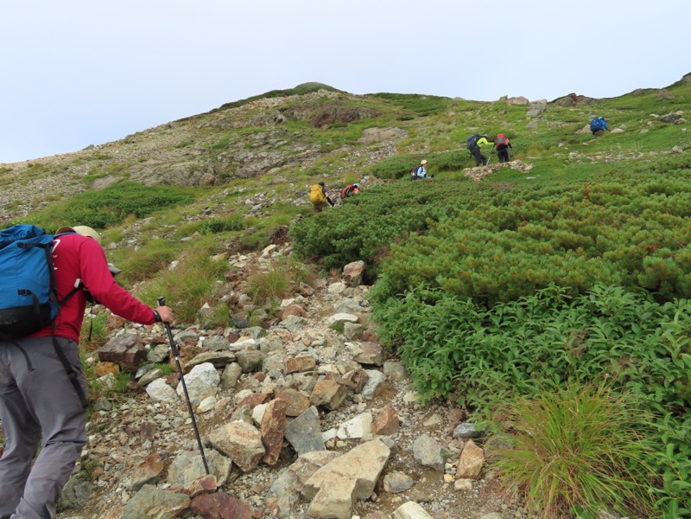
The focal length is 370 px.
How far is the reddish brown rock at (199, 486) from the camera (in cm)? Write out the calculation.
Edges: (185, 489), (217, 481)
Real size ≈ 30.3 cm
Size in pixels = sqrt((217 - 185)^2 + (489 - 481)^2) = 33 px
Distance from the camera = focal length * real size / size in pixels = 370 * 30.3 / 33 = 339.7 cm
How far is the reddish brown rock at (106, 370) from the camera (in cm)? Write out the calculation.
Edges: (93, 372), (119, 371)
Real size ≈ 38.4 cm
Size in pixels = sqrt((119 - 93)^2 + (372 - 371)^2) = 26 px
Distance from the camera = focal length * real size / size in pixels = 370 * 38.4 / 26 = 546.5 cm
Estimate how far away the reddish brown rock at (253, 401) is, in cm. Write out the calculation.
Edges: (238, 407), (266, 394)
Real size ≈ 37.8 cm
Size in pixels = sqrt((266 - 238)^2 + (407 - 394)^2) = 31 px
Distance from the camera = focal length * real size / size in pixels = 370 * 37.8 / 31 = 451.2 cm
